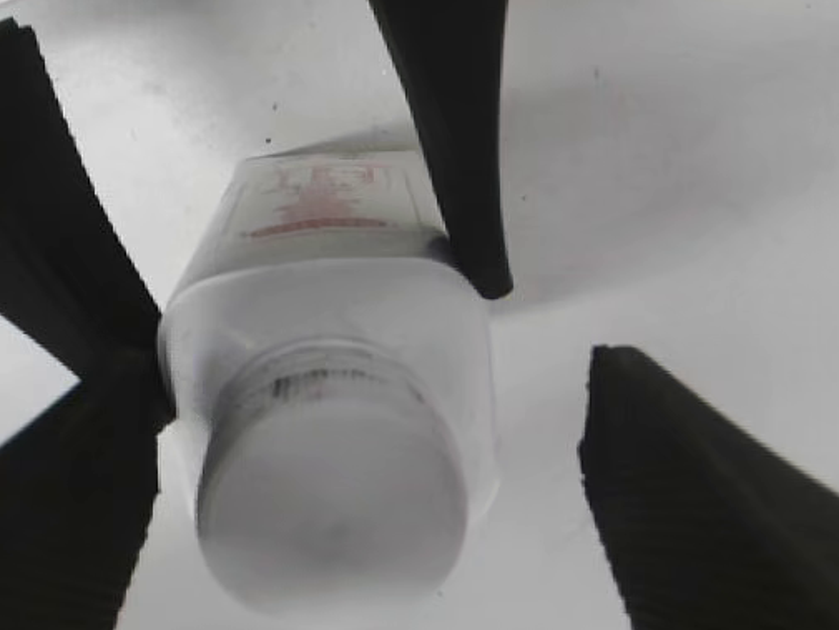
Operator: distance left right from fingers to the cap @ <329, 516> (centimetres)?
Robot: From here, 0.6 centimetres left.
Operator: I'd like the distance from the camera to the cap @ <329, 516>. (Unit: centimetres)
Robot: That's 11.1 centimetres.
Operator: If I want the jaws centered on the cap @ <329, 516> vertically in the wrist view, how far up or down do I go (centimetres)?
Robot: Go 0.6 centimetres down.
